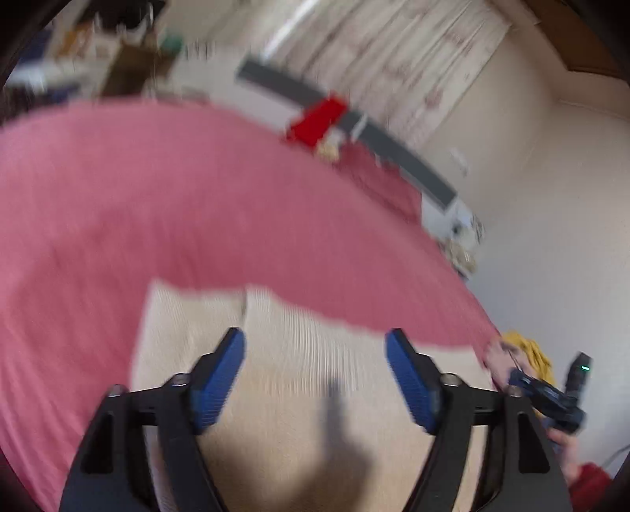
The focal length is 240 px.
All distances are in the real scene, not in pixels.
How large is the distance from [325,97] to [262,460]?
1.749 metres

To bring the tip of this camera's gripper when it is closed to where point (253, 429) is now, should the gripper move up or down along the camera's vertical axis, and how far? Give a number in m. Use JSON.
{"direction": "down", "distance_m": 0.079}

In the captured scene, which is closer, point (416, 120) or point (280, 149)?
point (280, 149)

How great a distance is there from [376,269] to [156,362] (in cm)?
44.3

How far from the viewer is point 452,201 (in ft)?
5.347

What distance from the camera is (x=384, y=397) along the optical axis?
22.6 cm

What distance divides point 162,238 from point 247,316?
0.436ft

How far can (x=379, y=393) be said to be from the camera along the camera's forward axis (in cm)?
22.8

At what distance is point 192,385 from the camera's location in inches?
2.69

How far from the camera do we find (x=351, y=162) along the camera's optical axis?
1.333 meters

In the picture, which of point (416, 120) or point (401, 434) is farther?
point (416, 120)

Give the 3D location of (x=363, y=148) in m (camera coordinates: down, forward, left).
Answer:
(-0.751, 1.382, -0.304)

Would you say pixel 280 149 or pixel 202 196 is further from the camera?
pixel 280 149

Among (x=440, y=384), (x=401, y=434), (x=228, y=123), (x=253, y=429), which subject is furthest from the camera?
(x=228, y=123)

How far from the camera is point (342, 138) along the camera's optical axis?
147.5 cm

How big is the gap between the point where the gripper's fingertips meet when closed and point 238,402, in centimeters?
8.6

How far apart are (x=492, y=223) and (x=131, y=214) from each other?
7.369 ft

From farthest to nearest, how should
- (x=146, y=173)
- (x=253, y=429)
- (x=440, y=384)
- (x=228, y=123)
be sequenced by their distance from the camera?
1. (x=228, y=123)
2. (x=146, y=173)
3. (x=253, y=429)
4. (x=440, y=384)

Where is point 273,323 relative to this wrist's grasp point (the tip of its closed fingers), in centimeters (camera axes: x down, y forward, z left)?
(2.0, 9.9, 4.0)

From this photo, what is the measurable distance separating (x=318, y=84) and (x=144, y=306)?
1.713 m

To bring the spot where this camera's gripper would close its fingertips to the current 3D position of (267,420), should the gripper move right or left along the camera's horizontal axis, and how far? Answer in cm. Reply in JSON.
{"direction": "left", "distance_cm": 3.5}

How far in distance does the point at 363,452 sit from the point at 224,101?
1.891 metres

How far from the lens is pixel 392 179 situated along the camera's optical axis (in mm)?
1391

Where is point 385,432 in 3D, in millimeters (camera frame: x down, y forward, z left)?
(160, 189, -68)

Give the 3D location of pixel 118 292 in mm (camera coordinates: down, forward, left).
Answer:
(21, 157, 169)

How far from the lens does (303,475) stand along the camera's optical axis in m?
0.126

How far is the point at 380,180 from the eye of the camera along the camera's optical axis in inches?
53.02
